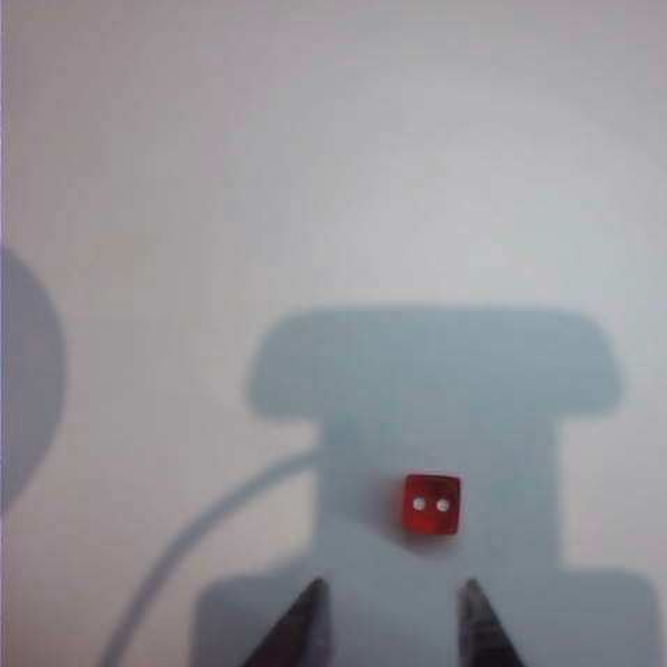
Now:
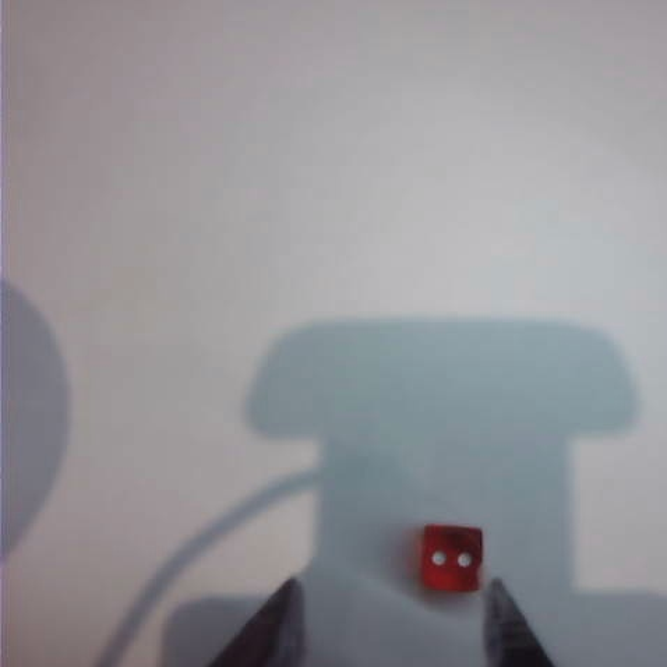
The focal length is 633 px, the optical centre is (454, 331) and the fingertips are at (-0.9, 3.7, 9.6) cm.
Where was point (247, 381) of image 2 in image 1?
[245, 365]
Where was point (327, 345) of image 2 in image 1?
[321, 328]
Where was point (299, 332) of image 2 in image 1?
[295, 319]
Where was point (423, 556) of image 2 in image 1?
[405, 502]
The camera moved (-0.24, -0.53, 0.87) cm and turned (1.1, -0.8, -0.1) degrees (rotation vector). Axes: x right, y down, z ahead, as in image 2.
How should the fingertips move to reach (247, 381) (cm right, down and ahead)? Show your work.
In image 1: (245, 365)
Lens distortion: small
Without the rotation = (245, 365) rotated by (-1.1, 0.8, 0.1) degrees = (254, 377)
Parallax in x = 254 - 247 = 7 px, too small to triangulate
Depth by eye: about 14.5 cm
Right of the camera = (x - centre x) * depth / focal length = (247 - 454) * 14.5 / 633 = -4.7 cm
Down from the camera = (y - centre y) * depth / focal length = (381 - 331) * 14.5 / 633 = 1.1 cm
From the fingertips = (right, down, depth) - fingertips = (-4.7, 1.1, 14.5) - (-0.9, 3.7, 9.6) = (-3.8, -2.6, 4.9) cm
If I closed now, would that point be between the fingertips? no
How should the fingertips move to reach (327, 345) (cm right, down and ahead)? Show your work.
In image 1: (321, 328)
Lens distortion: small
Without the rotation = (321, 328) rotated by (-1.1, 0.8, 0.1) degrees = (330, 340)
Parallax in y = 340 - 345 = -5 px, too small to triangulate
Depth by eye: about 14.7 cm
Right of the camera = (x - centre x) * depth / focal length = (327 - 454) * 14.7 / 633 = -2.9 cm
Down from the camera = (y - centre y) * depth / focal length = (345 - 331) * 14.7 / 633 = 0.3 cm
From the fingertips = (right, down, depth) - fingertips = (-2.9, 0.3, 14.7) - (-0.9, 3.7, 9.6) = (-2.0, -3.4, 5.1) cm
If I closed now, would that point be between the fingertips? no
